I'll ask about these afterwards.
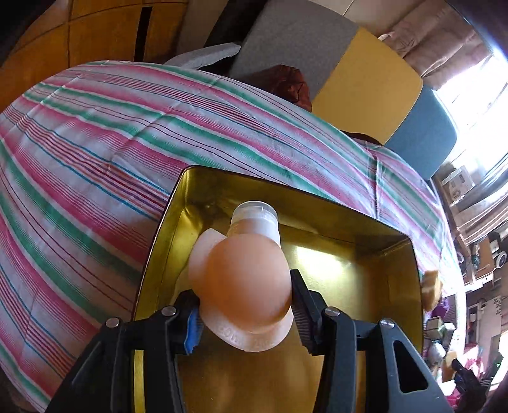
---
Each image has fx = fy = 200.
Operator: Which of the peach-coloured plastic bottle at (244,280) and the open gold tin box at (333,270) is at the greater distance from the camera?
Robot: the open gold tin box
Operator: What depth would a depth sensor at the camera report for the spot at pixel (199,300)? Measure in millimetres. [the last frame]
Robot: about 92 millimetres
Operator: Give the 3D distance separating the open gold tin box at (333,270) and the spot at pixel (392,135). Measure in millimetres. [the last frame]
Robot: about 830 millimetres
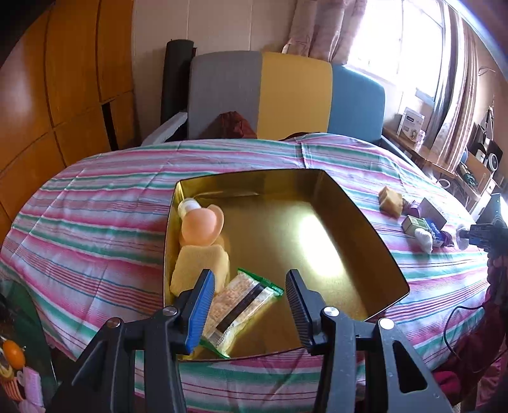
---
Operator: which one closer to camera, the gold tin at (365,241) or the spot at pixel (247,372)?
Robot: the spot at pixel (247,372)
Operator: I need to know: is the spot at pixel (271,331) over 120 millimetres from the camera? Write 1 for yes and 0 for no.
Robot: 1
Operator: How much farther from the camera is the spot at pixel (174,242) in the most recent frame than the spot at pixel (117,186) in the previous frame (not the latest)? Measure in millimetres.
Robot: 81 millimetres
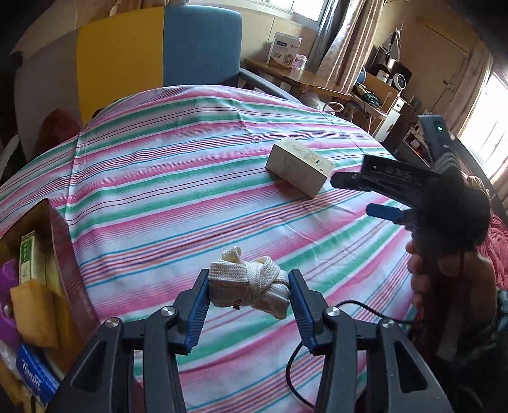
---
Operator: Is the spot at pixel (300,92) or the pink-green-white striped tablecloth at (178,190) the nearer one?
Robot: the pink-green-white striped tablecloth at (178,190)
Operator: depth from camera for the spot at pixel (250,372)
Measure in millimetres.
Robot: about 143 millimetres
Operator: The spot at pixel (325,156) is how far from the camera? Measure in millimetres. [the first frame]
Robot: about 283 millimetres
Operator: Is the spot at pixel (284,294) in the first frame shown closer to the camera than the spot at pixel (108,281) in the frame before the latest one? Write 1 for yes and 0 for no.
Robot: 1
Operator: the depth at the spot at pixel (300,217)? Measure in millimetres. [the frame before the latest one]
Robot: about 329 millimetres
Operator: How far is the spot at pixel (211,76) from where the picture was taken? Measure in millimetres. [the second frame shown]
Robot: about 791 millimetres
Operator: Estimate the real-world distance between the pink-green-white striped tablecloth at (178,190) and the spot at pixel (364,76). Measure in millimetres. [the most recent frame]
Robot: about 2161 millimetres
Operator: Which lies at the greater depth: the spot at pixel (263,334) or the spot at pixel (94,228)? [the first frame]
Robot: the spot at pixel (94,228)
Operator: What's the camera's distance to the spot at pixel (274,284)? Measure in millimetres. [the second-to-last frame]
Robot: about 225 millimetres
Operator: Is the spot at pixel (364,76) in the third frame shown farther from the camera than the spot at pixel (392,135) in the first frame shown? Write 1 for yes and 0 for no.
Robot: 1
